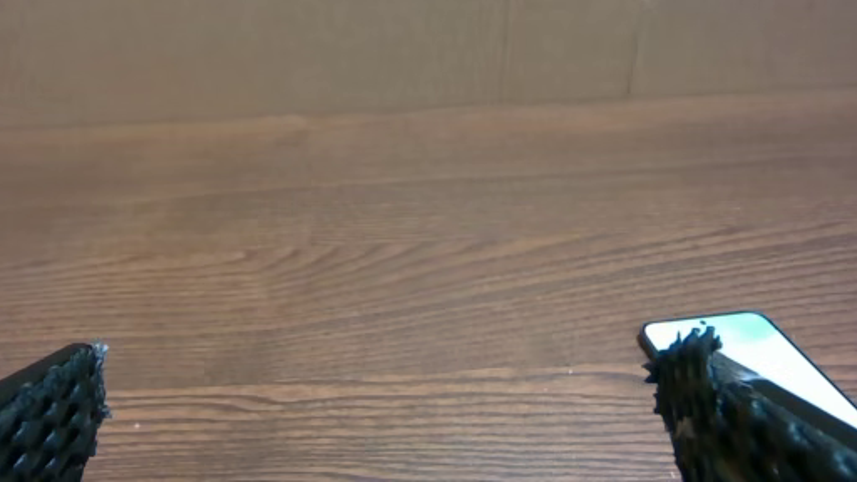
If the gripper moves 8 cm in the direction it points, is it still short of the phone at (757,345), or not? Yes.
Whether the phone at (757,345) is to the gripper's right. Yes.
